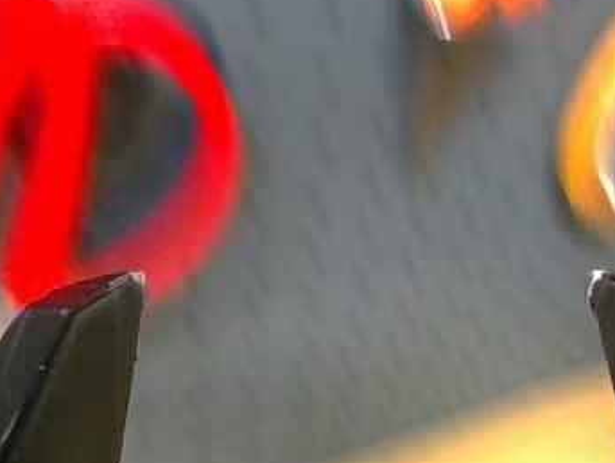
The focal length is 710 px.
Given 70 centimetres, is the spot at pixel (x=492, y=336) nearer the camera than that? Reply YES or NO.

YES

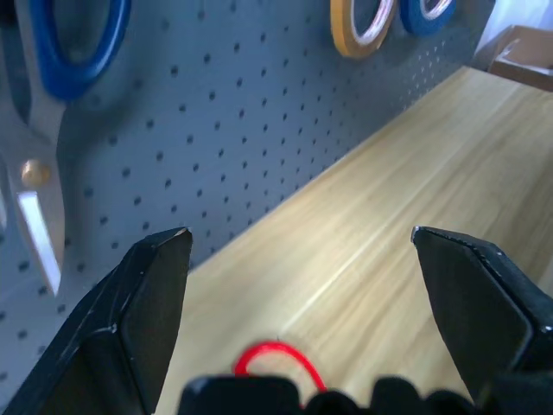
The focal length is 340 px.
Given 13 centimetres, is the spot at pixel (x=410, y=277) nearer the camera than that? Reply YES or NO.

NO

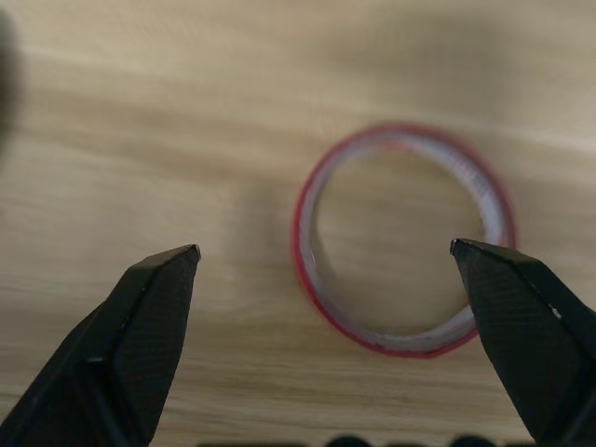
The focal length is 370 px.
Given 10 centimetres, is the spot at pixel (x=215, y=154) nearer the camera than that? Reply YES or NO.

NO

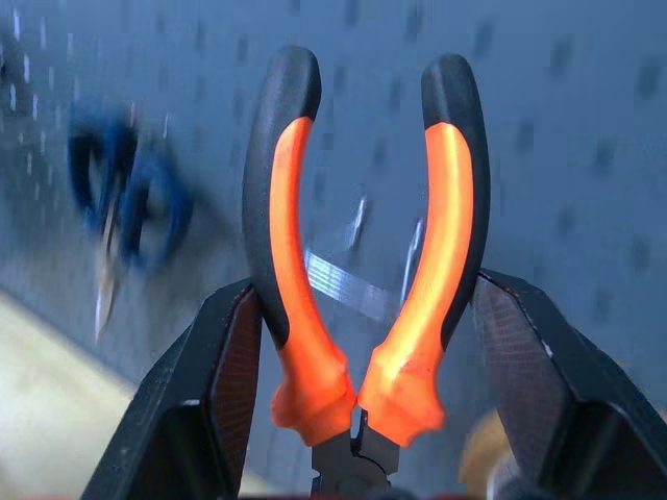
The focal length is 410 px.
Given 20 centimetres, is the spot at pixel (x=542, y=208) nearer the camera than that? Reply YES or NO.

YES

